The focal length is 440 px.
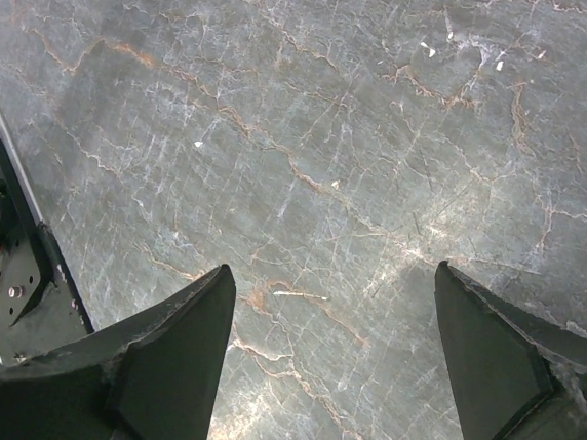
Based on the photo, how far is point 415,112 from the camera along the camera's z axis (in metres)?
0.196

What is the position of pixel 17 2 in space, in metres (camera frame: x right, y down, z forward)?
(-0.264, -0.210, 0.457)

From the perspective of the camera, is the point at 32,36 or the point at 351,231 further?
the point at 32,36

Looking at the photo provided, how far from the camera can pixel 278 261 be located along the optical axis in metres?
0.237

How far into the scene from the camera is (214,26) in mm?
283

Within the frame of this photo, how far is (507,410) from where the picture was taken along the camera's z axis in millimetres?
82

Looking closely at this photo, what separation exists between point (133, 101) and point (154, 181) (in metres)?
0.065

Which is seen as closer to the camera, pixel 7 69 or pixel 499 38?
pixel 499 38

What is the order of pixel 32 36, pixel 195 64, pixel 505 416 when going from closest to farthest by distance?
pixel 505 416
pixel 195 64
pixel 32 36

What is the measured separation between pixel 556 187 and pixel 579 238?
0.068 ft

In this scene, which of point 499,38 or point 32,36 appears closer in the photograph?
point 499,38

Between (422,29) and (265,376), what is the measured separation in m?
0.189

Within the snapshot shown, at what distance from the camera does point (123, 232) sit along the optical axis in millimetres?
323

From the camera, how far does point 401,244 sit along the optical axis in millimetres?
195

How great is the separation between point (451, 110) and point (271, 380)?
16.1 centimetres

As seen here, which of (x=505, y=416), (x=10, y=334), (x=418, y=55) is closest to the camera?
(x=505, y=416)

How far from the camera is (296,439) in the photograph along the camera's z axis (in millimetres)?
222

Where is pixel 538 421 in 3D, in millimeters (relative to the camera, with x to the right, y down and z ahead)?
(41, 33, 69)

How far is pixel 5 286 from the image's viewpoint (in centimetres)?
39.9

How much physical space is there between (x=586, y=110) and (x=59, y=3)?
42.6 centimetres

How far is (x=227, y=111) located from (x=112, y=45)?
0.144 metres

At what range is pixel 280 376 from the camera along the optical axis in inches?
9.06

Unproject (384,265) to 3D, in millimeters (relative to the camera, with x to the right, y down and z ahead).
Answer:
(42, 21, 199)
